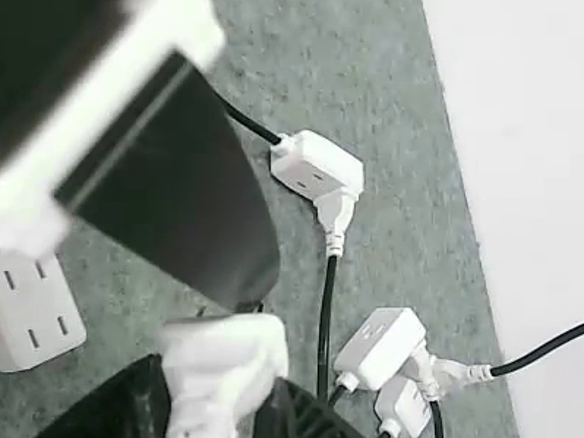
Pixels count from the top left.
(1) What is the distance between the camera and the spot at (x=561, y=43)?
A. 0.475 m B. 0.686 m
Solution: A
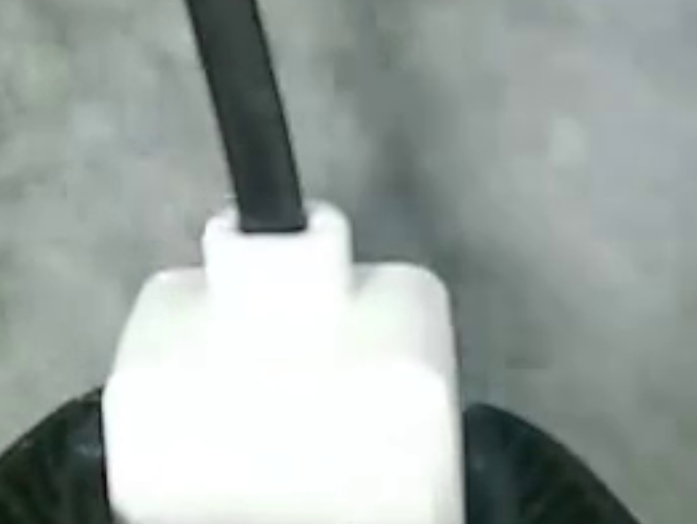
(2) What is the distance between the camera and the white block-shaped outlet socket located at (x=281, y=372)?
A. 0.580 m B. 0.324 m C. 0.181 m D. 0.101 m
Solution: D
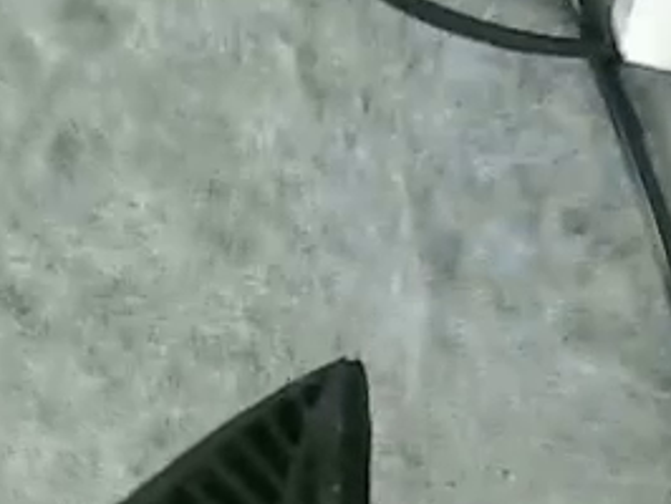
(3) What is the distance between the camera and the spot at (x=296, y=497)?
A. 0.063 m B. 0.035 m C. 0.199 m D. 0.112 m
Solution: D
